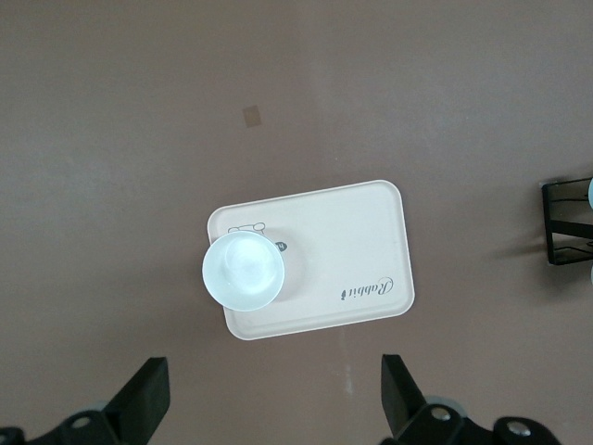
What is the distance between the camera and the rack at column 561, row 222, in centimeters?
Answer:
53.6 cm
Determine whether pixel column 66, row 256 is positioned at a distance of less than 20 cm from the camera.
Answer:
No
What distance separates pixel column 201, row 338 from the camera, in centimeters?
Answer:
59.2 cm
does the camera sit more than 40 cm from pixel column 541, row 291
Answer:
Yes
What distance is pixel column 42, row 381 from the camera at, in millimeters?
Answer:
602 mm
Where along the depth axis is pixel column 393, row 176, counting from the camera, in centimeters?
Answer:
56.0 cm
